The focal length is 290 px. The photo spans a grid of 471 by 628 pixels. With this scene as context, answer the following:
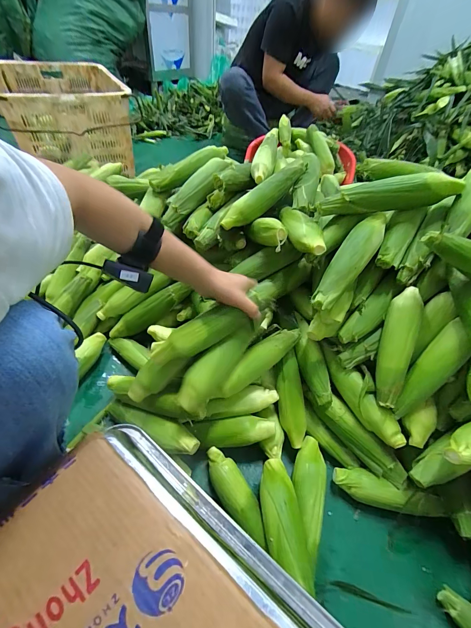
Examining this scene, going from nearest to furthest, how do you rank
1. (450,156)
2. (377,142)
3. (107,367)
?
(107,367) → (450,156) → (377,142)

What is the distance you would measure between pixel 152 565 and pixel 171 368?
0.29 m

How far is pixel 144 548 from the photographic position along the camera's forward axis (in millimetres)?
253

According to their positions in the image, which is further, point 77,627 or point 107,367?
point 107,367

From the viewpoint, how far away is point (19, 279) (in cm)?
22.1

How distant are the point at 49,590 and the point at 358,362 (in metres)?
0.53

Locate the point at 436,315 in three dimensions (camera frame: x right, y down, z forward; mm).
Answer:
(370, 2, 534)

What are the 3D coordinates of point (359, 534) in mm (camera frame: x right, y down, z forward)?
(219, 389, 511)

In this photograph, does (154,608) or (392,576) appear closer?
(154,608)

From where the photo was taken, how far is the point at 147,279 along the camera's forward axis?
1.415 feet

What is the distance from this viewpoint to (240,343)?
0.52m

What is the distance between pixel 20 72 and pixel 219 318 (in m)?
1.95

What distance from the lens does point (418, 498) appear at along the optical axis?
1.648ft

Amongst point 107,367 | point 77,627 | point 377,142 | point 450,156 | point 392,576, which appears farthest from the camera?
point 377,142

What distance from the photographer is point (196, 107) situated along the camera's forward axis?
7.134ft

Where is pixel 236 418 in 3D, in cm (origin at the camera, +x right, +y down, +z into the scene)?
(0.2, 20.1, 55.6)

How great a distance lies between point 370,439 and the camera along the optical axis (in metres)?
0.53

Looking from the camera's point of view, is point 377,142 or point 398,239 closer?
point 398,239

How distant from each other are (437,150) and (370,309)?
4.374ft

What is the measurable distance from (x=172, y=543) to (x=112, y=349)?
54.2cm

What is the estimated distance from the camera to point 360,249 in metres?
0.51

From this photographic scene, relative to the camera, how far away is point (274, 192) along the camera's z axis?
2.087 ft

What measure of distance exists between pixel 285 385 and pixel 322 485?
0.18 meters
